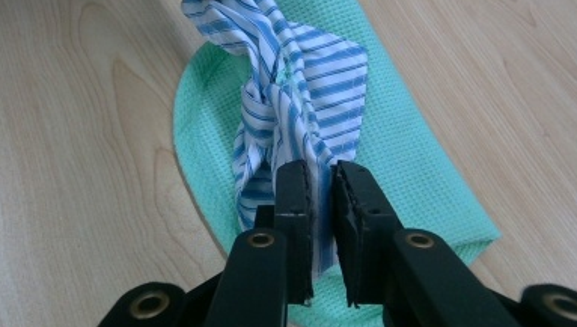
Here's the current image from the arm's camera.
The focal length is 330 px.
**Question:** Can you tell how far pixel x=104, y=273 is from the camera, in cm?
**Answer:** 13.4 centimeters.

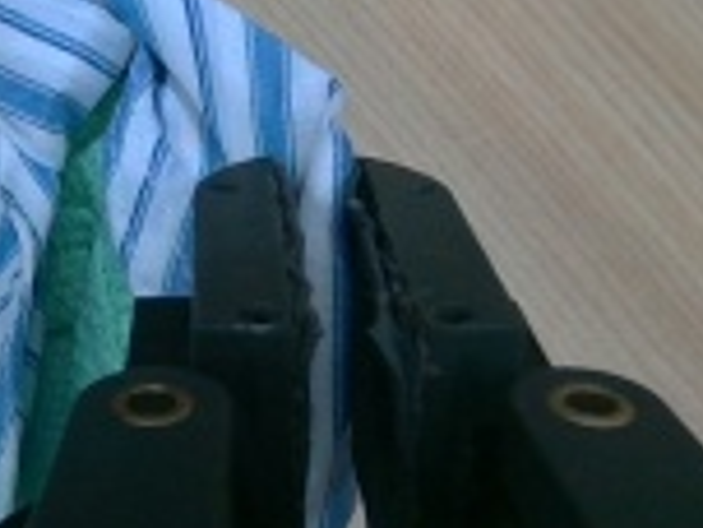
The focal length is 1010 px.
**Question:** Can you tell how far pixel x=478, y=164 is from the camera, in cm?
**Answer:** 17.6 centimeters.

